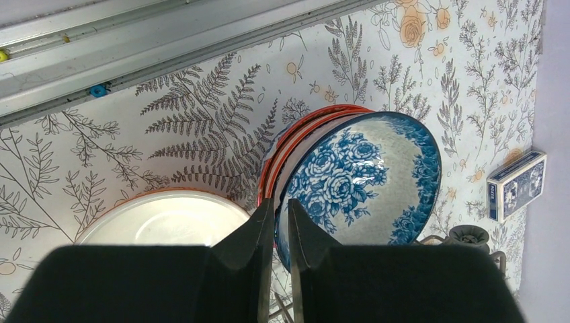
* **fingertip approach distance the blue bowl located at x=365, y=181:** 4.9 cm
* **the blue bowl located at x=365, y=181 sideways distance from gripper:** 6.2 cm right
